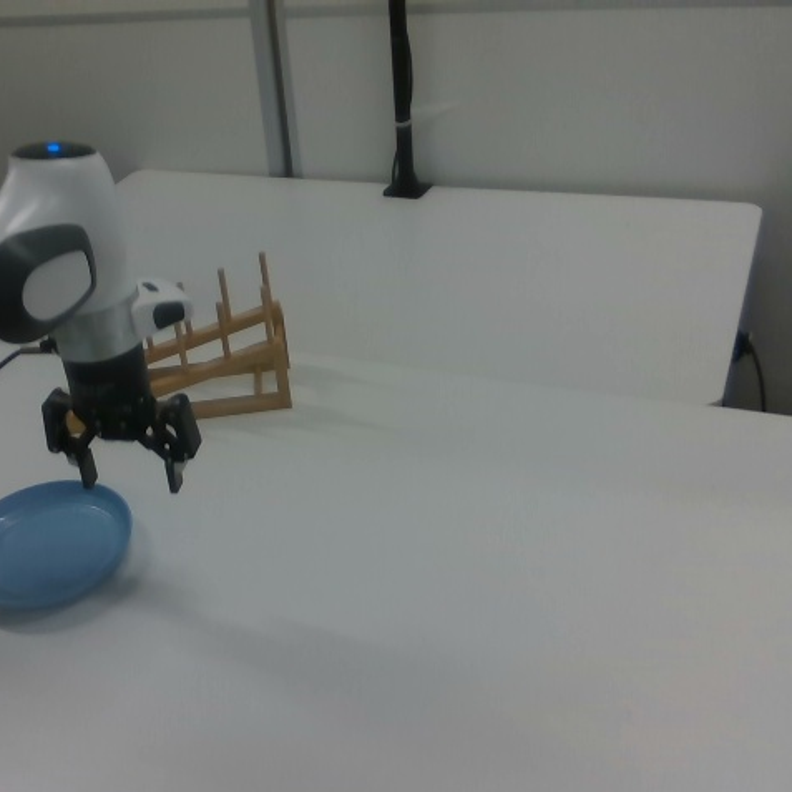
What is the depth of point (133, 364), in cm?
90.7
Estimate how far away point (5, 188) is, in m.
0.792
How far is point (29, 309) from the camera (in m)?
0.769
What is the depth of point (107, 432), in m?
0.961
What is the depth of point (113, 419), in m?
0.950
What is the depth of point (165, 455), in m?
0.958
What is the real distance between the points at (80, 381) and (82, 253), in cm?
14.5
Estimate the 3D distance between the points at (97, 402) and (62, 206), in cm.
19.3
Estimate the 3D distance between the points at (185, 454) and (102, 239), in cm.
22.6
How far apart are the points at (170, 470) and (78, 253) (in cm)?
25.9
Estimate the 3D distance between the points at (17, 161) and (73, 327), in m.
0.145
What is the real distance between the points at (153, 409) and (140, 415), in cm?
1.4
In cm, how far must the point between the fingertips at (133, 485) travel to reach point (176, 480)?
5.3
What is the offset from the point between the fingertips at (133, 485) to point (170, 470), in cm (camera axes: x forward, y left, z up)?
-3.7, -4.0, 1.8
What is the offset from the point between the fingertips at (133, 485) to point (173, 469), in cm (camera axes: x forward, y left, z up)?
-3.4, -4.3, 1.9
